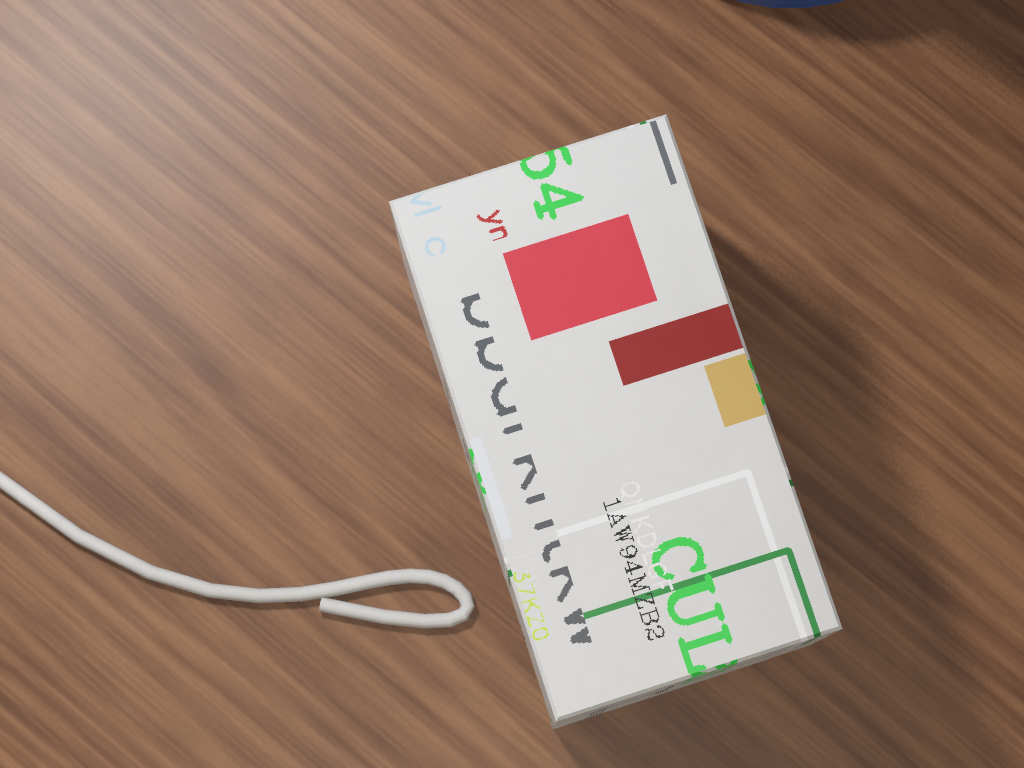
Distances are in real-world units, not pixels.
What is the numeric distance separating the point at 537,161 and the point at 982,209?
14.0 cm

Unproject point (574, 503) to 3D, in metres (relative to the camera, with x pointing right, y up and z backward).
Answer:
(0.014, -0.027, -0.560)

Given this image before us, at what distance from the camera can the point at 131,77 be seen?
65.6 cm

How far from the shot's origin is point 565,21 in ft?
2.157

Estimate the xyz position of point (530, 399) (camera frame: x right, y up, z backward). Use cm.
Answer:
(0.4, -0.4, -56.4)

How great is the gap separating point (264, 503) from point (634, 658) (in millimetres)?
127

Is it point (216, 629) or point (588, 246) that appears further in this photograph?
point (216, 629)

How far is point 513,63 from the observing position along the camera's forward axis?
2.151 feet

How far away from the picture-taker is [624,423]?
56.3 cm

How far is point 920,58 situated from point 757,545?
165mm

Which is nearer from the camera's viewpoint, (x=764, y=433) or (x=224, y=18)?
(x=764, y=433)

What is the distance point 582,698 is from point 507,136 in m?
0.169

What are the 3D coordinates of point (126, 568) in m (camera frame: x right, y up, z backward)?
(-0.099, -0.047, -0.633)

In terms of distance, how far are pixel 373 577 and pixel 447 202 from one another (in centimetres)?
11.0

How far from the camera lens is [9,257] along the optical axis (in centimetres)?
64.8

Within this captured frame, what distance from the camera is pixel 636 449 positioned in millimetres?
562

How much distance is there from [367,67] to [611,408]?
0.466 feet

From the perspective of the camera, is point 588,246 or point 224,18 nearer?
point 588,246

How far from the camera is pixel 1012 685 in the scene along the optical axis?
0.628m

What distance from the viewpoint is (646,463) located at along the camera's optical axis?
0.562 meters

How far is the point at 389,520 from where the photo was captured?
63.6 cm
